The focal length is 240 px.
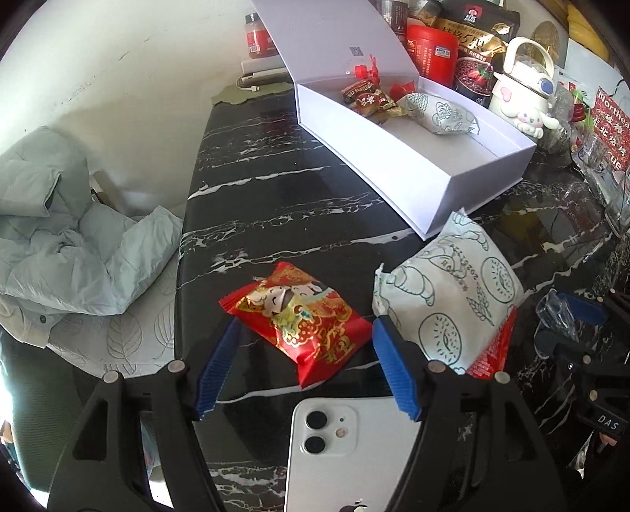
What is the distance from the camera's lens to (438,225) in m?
0.167

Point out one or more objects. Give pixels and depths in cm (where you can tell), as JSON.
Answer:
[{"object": "red patterned snack packet", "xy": [303, 315], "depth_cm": 11.5}, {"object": "white phone", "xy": [347, 453], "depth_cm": 8.9}, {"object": "white bread packet", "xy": [449, 299], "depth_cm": 10.3}, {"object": "grey padded jacket", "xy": [59, 236]}, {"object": "black marble table", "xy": [276, 197], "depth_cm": 20.6}]

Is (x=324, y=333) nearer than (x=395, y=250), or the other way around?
(x=324, y=333)

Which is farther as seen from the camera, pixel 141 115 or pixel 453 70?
pixel 141 115

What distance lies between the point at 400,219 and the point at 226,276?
14.0 centimetres

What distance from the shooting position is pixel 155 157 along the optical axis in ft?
1.764

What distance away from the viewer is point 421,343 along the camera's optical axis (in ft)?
0.342

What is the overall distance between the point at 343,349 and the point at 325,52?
1.125 feet

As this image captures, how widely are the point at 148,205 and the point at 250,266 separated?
2.298ft

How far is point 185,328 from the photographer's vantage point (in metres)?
0.142

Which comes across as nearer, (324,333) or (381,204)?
(324,333)

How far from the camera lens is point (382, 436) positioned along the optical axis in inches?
3.66

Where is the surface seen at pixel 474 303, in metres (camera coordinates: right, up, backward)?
(0.086, -0.026, -0.101)

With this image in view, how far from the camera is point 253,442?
101mm

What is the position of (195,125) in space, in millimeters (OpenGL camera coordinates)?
(-283, 321, -503)

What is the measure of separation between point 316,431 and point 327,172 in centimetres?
20.8

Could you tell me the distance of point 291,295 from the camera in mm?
122

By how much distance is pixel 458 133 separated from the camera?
253 mm
